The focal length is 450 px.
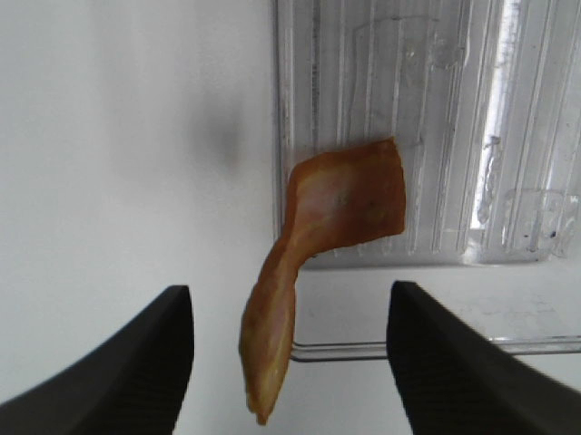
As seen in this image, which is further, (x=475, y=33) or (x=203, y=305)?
(x=203, y=305)

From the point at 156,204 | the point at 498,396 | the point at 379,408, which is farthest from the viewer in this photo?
the point at 379,408

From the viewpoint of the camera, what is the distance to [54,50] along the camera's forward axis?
0.167m

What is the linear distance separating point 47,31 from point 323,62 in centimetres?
10.2

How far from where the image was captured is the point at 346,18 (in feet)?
0.549

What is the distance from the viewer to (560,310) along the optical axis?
0.219 m

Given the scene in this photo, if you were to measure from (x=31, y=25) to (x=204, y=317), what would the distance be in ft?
0.455

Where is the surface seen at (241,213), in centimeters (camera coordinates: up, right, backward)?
(-0.7, -2.0, -19.3)

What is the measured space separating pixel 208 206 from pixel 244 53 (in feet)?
0.211

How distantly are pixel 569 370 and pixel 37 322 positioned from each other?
0.263m

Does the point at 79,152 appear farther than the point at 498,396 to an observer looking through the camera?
Yes

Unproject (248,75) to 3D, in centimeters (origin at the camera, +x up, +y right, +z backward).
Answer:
(4.7, -1.6, -17.3)

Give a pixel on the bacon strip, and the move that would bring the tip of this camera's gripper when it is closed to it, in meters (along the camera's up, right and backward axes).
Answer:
[336, 208], offset (0.027, 0.020, -0.068)

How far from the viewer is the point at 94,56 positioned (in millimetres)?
168

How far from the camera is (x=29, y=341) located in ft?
0.692

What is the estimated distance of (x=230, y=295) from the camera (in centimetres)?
20.8

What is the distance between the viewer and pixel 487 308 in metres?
0.217

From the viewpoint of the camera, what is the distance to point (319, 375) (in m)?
0.226
